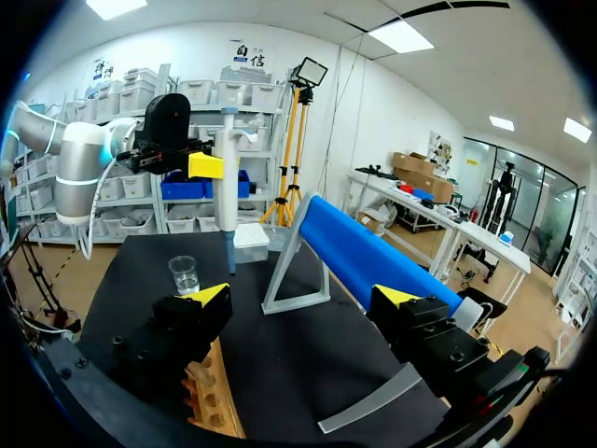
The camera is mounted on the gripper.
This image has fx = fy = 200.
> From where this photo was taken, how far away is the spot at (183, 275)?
14.1 in
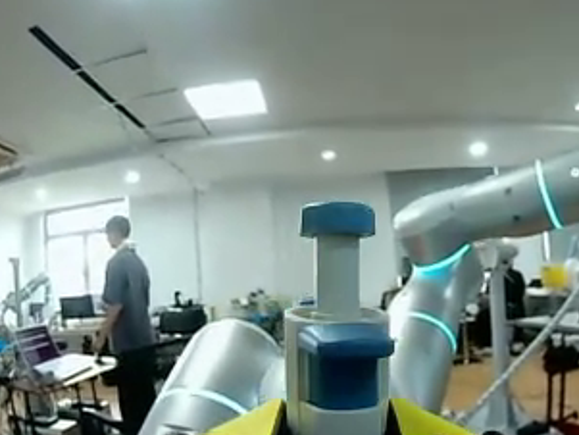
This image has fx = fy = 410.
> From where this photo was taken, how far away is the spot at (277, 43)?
98.8 in
